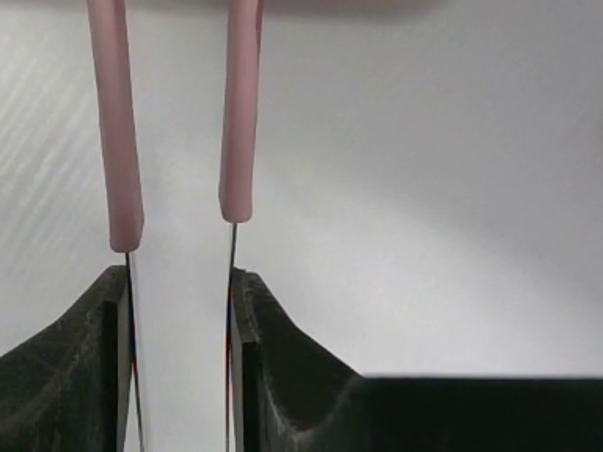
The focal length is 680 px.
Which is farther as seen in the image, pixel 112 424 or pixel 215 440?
pixel 215 440

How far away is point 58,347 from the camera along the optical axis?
0.310 feet

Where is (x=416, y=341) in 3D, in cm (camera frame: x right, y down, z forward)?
(4.7, 4.8, 29.5)

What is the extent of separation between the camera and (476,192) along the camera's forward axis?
0.266m

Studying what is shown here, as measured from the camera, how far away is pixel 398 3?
21.8 cm

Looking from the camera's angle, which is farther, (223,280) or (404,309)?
(404,309)

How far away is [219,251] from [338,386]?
0.542 feet

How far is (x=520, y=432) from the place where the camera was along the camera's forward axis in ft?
0.114

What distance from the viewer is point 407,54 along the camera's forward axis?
0.747 feet

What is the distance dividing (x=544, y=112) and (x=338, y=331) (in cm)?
11.3

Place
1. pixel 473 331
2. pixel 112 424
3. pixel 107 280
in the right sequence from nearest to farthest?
1. pixel 112 424
2. pixel 107 280
3. pixel 473 331

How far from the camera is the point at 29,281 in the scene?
223 millimetres

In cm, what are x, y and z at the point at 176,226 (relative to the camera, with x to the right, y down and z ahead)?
(-4.3, 0.0, 23.1)

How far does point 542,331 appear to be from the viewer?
316 mm

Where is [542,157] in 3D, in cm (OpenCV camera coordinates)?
(8.9, -2.6, 26.7)

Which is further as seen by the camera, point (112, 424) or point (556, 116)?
point (556, 116)

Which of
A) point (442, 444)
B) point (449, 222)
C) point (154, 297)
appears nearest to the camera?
point (442, 444)

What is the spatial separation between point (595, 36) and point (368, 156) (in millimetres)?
89

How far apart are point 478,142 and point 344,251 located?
0.062 metres

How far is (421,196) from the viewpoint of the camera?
25.8cm

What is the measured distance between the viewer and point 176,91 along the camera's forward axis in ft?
0.682

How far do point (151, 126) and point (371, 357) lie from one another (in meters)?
0.140

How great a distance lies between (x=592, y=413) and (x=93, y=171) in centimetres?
19.5
